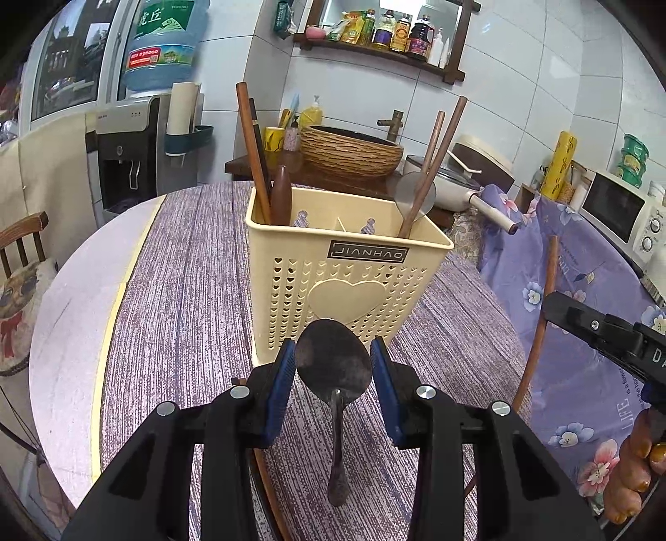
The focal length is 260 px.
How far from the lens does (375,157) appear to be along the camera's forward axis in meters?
0.74

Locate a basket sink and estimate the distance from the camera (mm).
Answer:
(350, 152), 720 mm

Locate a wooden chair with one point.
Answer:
[21,250]

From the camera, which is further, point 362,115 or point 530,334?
point 362,115

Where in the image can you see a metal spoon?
(335, 375)

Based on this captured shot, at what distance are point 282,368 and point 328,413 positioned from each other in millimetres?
141

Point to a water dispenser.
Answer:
[129,158]

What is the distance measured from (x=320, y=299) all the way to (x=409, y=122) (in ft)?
3.74

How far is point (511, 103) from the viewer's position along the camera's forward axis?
78.3 cm

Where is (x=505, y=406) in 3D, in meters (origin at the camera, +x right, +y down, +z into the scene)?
(0.057, 0.042, 0.063)

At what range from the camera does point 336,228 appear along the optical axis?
213mm

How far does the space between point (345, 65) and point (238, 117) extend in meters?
0.57

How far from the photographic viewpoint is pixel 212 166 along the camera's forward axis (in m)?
0.83

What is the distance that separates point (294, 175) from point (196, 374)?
0.68m

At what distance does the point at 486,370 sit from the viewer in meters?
0.28

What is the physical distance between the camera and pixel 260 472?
0.15 m

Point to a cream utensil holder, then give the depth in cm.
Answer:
(346, 275), 16.6 cm

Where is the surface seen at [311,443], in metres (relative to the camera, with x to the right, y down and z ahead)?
(-0.019, 0.138, 0.181)

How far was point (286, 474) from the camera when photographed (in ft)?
0.51

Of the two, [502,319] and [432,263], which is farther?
[502,319]

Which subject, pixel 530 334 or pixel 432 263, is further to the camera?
pixel 530 334

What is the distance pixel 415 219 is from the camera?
205 mm
